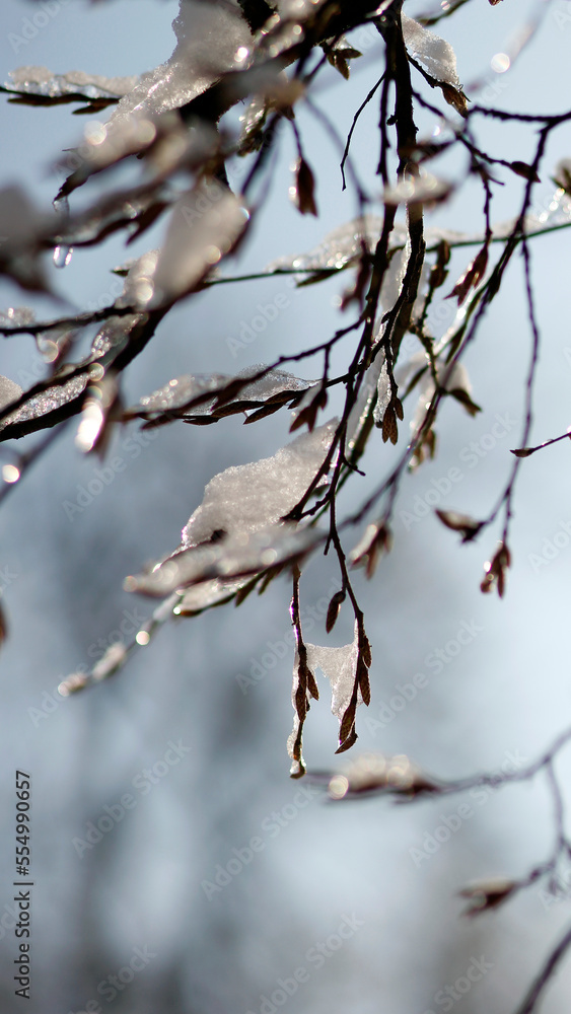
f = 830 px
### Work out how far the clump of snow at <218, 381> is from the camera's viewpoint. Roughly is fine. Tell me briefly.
I'd say 304 mm.

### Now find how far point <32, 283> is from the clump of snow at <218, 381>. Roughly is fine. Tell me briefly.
The distance is about 138 mm.

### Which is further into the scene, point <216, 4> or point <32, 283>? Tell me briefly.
Point <216, 4> is more distant.

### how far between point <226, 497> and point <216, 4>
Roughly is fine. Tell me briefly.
Just about 180 mm.

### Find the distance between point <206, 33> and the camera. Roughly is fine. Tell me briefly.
Roughly 292 mm from the viewpoint.

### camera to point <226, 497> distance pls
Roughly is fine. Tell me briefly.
336 mm or so.

